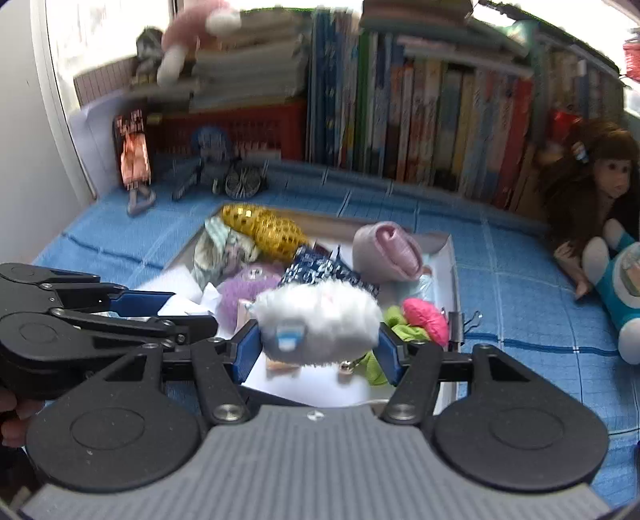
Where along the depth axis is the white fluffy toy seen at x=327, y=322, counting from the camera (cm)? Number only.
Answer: 12.1
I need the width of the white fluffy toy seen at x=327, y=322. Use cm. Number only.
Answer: 3.5
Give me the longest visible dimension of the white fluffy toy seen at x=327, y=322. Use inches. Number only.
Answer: 2.1
